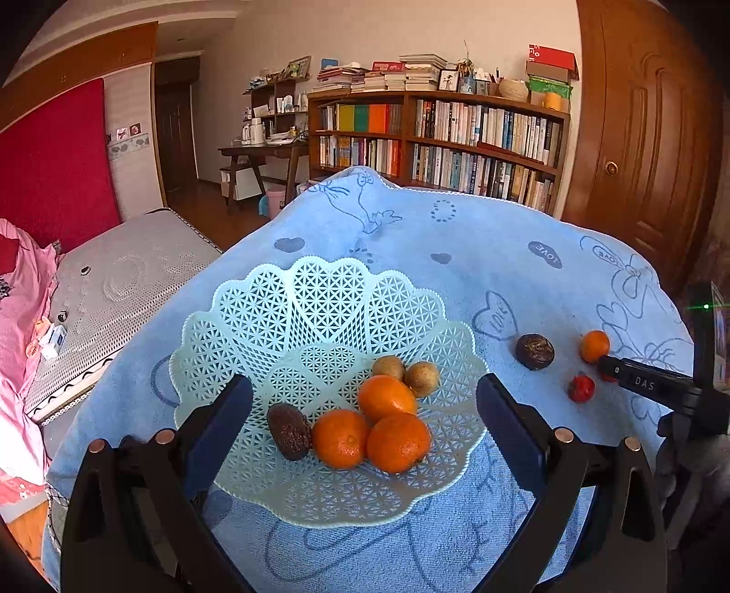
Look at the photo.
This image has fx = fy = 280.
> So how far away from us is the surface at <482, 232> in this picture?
0.450m
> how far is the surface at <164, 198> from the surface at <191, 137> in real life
2.398m
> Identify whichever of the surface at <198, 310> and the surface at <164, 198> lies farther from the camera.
the surface at <164, 198>
